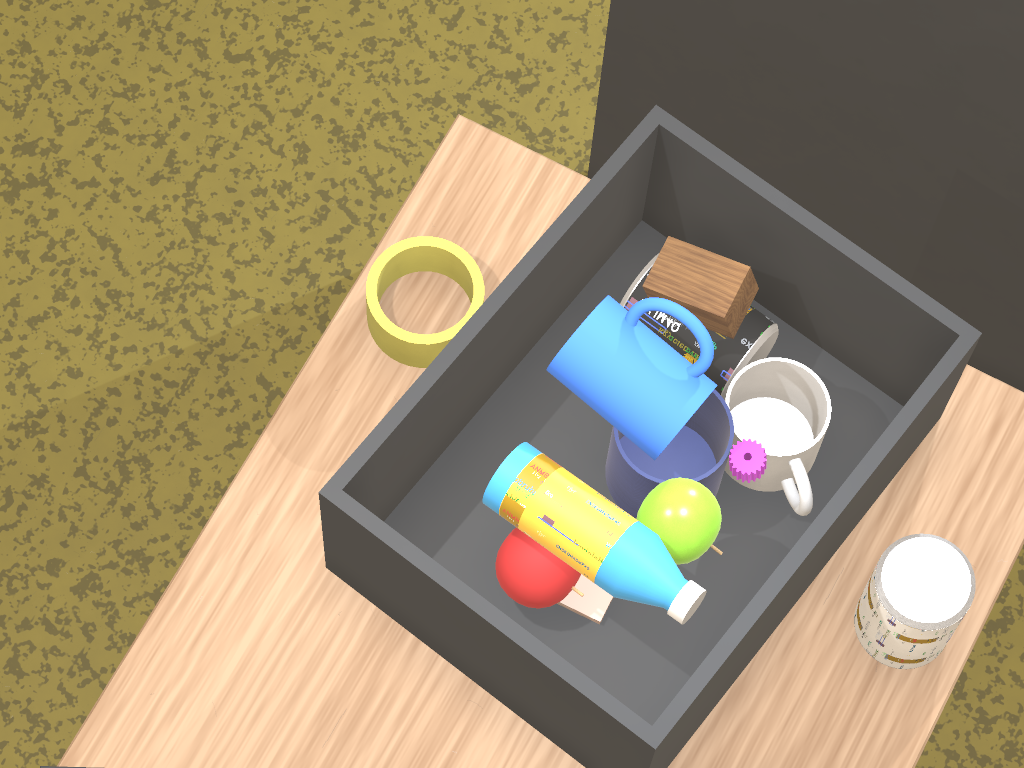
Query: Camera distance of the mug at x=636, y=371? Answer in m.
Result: 1.96
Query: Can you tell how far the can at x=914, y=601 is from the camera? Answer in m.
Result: 1.97
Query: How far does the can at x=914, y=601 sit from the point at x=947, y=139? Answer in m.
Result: 0.73
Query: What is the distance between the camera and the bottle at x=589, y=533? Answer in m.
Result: 1.93
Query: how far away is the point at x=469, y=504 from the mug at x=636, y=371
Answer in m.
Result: 0.21
